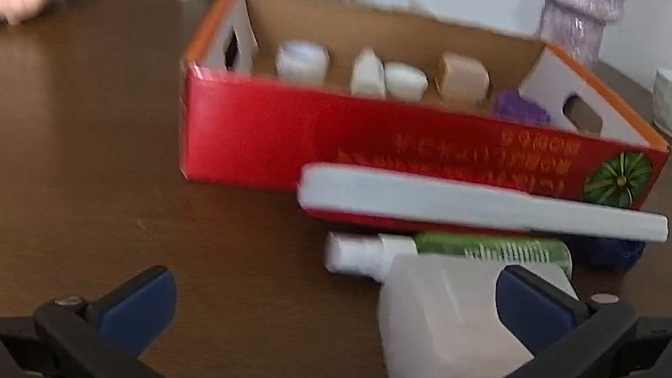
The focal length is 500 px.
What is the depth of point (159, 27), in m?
0.502
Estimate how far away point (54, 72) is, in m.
0.372
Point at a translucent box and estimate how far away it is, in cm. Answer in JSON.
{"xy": [441, 324], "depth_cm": 17.6}
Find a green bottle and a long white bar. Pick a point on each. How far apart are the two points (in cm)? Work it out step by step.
Green bottle: at (495, 247), depth ≈ 23.9 cm
Long white bar: at (475, 206), depth ≈ 24.7 cm
Offset across the image ≈ 2.2 cm
Depth offset = 24.7 - 23.9 = 0.8 cm
Straight-line distance = sqrt(offset across the image^2 + depth offset^2) = sqrt(2.2^2 + 0.8^2) = 2.3 cm
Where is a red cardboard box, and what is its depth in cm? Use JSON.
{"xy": [273, 136], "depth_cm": 27.5}
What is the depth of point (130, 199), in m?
0.263
